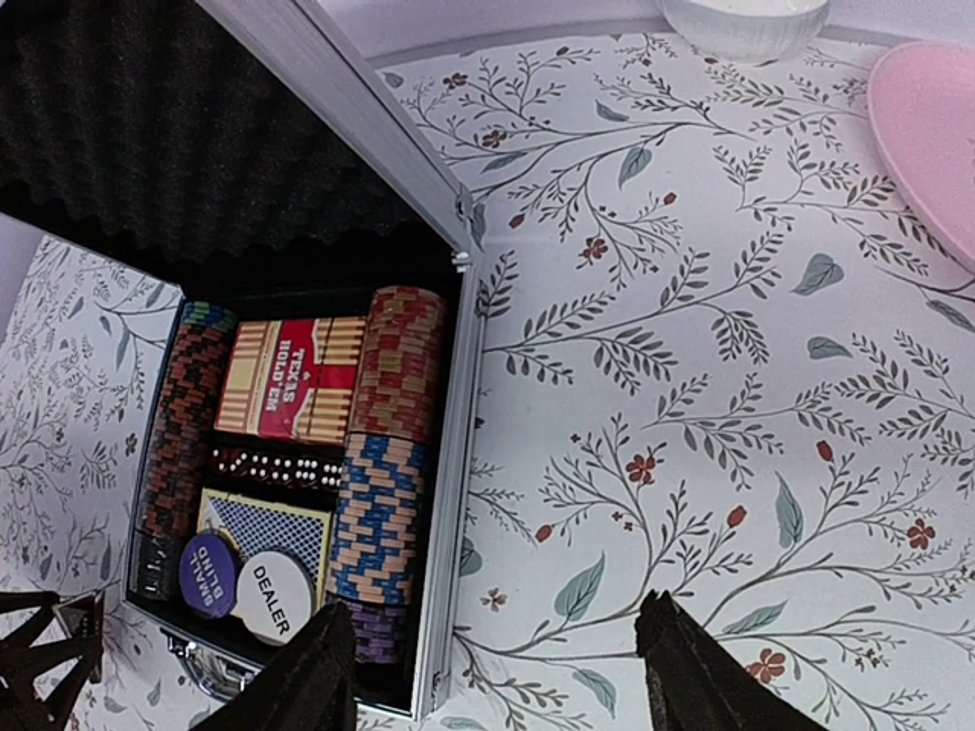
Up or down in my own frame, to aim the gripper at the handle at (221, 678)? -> down
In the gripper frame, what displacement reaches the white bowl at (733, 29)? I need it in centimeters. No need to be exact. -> 13 centimeters right, 16 centimeters up and 22 centimeters forward
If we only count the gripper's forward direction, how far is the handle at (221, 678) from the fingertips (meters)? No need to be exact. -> 0.07 meters
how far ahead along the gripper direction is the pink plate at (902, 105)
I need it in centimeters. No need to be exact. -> 20 centimeters
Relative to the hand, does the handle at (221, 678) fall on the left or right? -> left
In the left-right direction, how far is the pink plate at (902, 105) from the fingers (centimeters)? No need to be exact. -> 25 centimeters right
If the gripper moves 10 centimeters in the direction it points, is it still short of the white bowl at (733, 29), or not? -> yes
